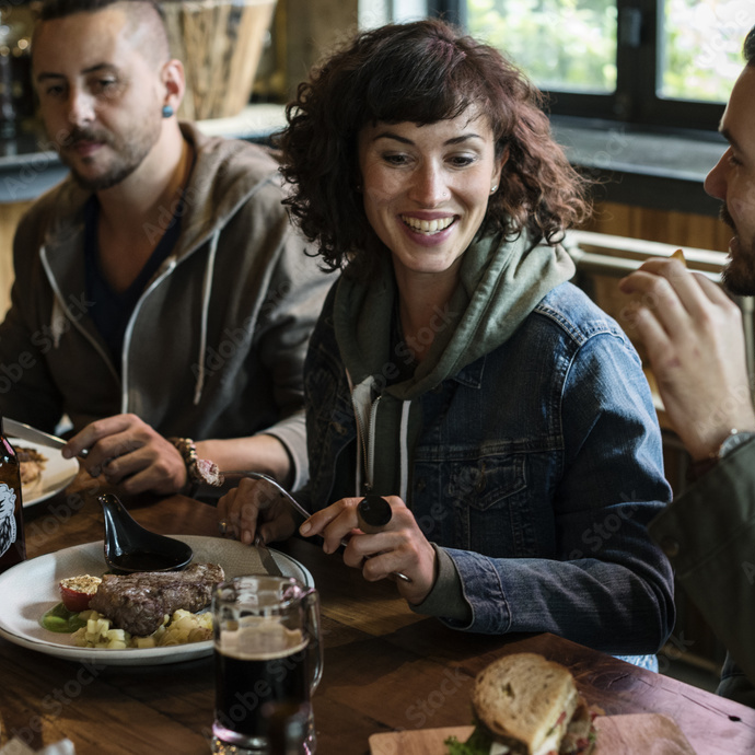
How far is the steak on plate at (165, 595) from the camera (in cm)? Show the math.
Edge pixels: (91, 598), (222, 582)
Actual size ≈ 13.9 cm
Apparent size = √((222 - 91)² + (598 - 582)²) = 132 px
Focal length ≈ 1130 px
Depth = focal length · actual size / apparent size = 1130 · 13.9 / 132 = 119.0 cm
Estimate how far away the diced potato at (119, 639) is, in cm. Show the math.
Edge pixels: (72, 633), (213, 629)
Actual size ≈ 14.4 cm
Apparent size = √((213 - 72)² + (633 - 629)²) = 141 px
Depth = focal length · actual size / apparent size = 1130 · 14.4 / 141 = 115.4 cm
